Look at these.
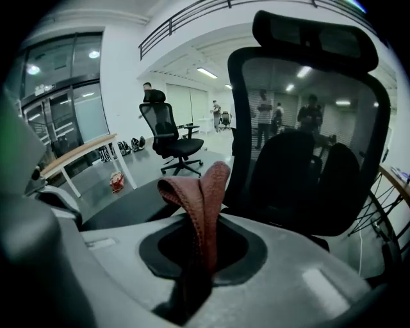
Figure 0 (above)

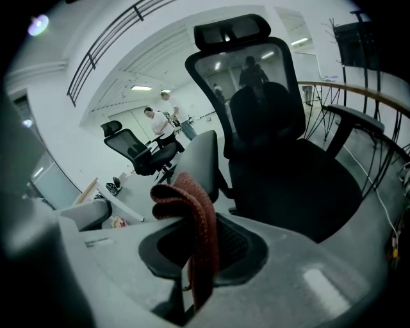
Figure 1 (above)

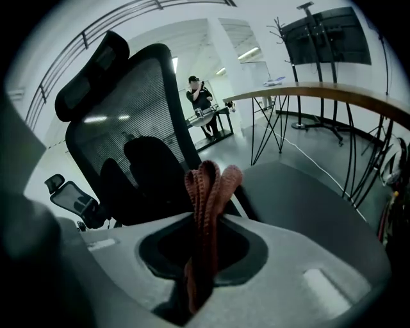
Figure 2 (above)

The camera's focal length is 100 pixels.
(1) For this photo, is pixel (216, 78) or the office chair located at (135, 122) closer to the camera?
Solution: The office chair located at (135, 122)
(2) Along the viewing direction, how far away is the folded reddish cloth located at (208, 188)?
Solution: About 3.8 inches
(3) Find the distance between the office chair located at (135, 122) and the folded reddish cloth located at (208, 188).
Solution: About 10.3 inches
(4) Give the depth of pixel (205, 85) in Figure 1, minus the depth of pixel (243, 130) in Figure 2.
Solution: -58.0 inches
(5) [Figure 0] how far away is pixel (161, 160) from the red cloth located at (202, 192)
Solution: About 79.6 inches
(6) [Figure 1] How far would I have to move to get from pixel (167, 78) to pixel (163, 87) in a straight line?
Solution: About 33.8 inches
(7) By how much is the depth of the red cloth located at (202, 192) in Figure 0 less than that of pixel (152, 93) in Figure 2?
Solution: 3.9 inches
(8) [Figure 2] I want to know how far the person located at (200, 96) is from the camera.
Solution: About 69.6 inches
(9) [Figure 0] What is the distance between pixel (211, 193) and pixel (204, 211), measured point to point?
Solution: About 0.8 inches
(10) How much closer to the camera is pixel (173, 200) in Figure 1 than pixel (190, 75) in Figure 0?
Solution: 126.0 inches
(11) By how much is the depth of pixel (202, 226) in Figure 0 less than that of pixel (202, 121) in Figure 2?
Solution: 59.7 inches
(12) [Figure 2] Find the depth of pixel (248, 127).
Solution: About 71.6 inches
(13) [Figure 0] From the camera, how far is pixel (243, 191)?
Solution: About 11.1 inches
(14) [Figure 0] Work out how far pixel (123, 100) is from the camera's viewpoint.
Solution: About 82.8 inches
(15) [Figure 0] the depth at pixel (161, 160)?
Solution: About 74.7 inches
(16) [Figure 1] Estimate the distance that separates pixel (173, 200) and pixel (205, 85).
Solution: About 18.7 inches
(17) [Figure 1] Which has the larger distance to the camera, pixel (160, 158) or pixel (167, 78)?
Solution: Pixel (167, 78)
